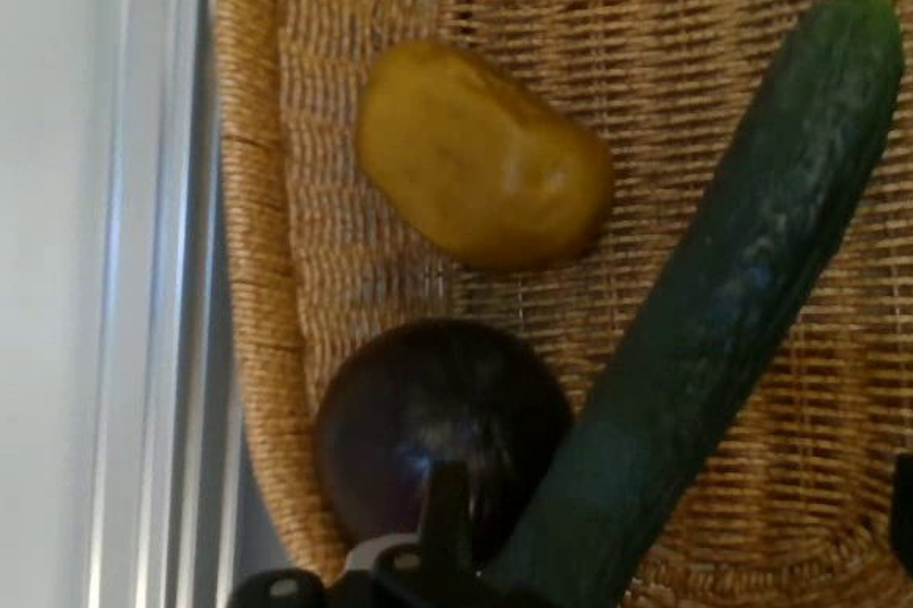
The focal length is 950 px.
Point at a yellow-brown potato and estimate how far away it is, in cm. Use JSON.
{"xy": [484, 172], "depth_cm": 29.3}
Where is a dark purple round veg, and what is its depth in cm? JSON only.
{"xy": [443, 433], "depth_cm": 27.1}
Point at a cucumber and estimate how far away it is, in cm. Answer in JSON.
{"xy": [734, 306], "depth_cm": 25.0}
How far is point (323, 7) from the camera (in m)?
0.335
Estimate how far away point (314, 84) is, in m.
0.332
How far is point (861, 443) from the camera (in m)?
0.291
